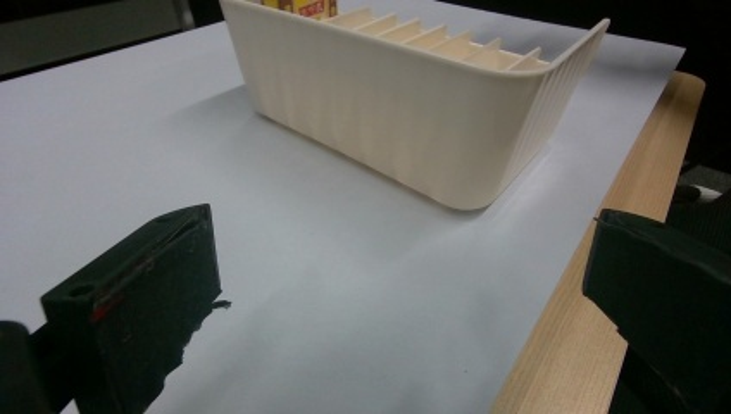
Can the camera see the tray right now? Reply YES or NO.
YES
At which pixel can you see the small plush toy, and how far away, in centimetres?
This image doesn't seem to have a small plush toy in it.
